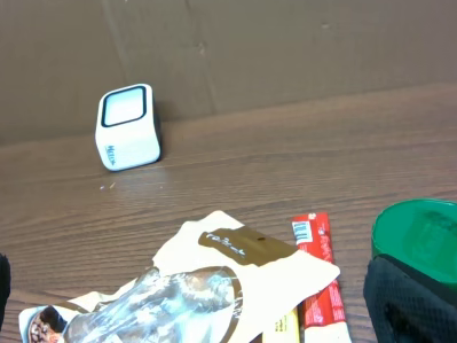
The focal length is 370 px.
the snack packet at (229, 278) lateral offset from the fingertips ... right by 30 mm
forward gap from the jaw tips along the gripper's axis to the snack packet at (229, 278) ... 143 mm
